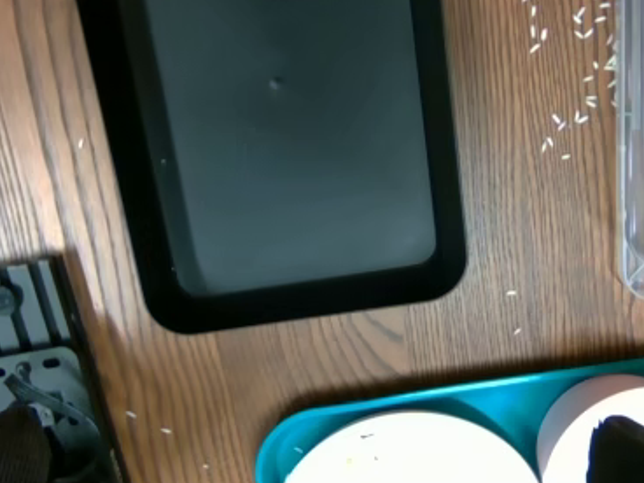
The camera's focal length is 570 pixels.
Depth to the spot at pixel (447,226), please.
It's about 35.8 cm away.
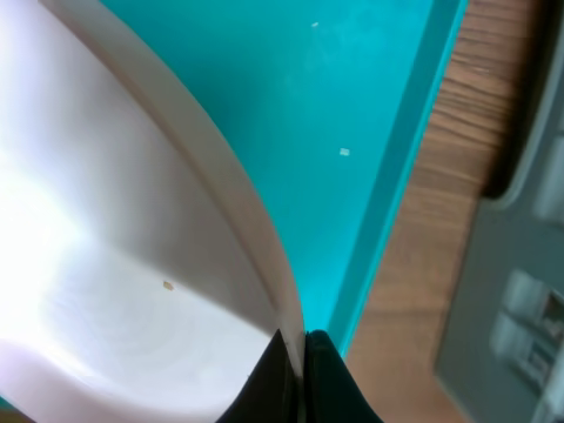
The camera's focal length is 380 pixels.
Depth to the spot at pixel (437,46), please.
It's about 23.2 cm away.
